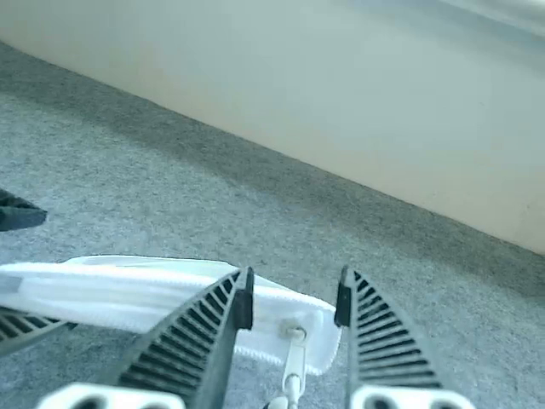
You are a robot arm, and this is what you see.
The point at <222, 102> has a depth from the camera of 53.4 cm.
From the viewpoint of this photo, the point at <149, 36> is 50.7 cm away.
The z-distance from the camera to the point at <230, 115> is 54.1 cm.
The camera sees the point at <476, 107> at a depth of 45.0 cm.
